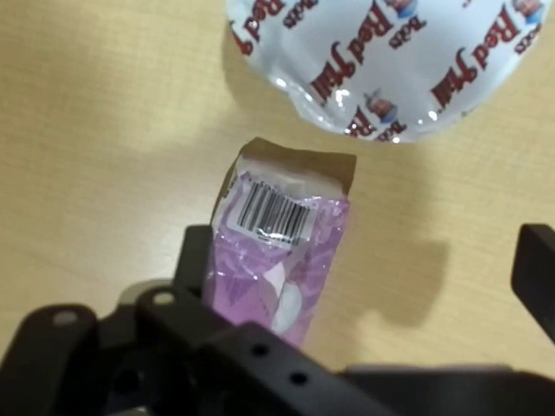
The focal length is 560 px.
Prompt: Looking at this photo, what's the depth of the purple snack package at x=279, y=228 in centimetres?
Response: Relative to the camera, the purple snack package at x=279, y=228 sits at a depth of 27.1 cm.

